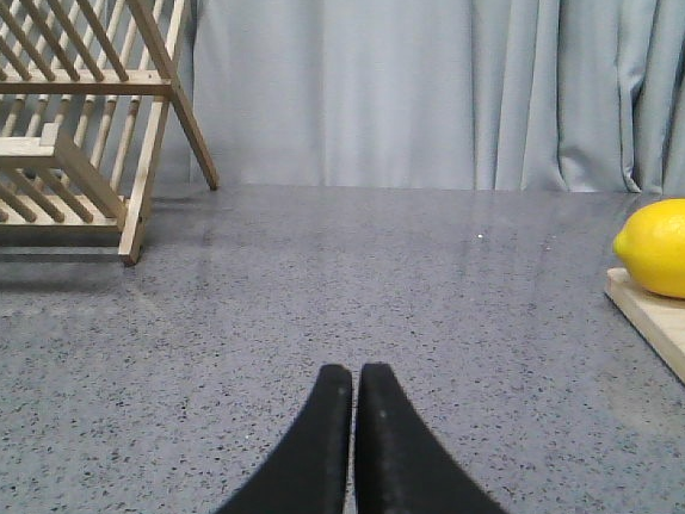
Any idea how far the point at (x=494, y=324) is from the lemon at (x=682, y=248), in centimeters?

12.1 cm

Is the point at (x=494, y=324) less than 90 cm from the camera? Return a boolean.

True

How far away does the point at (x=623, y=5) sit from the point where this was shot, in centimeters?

65.7 cm

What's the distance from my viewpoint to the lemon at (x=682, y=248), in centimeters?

35.4 cm

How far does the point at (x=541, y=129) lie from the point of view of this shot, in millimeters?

720 mm

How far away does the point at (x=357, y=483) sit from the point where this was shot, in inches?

4.3 in

